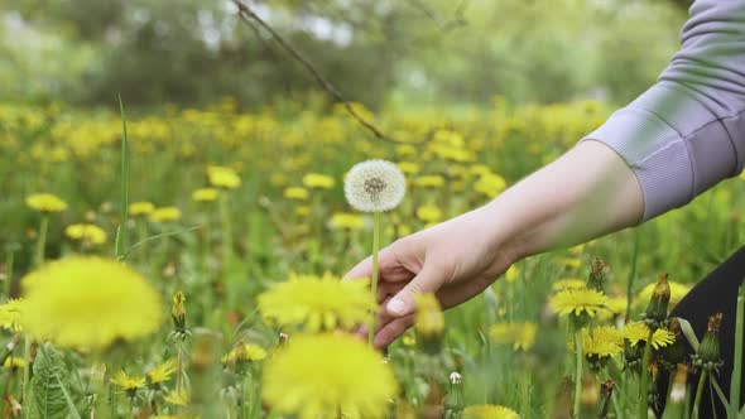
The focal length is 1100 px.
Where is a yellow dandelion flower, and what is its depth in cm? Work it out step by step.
Location: (89, 303)
Endpoints: (24, 299), (159, 307)
Apparent span = √((159 - 24)² + (307 - 299)²) = 135 px
Actual span ≈ 4.5 cm
Depth = focal length × actual span / apparent span = 1100 × 4.5 / 135 = 36.7 cm
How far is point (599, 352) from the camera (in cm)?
51.9
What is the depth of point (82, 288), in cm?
36.6
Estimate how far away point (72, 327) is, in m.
0.358
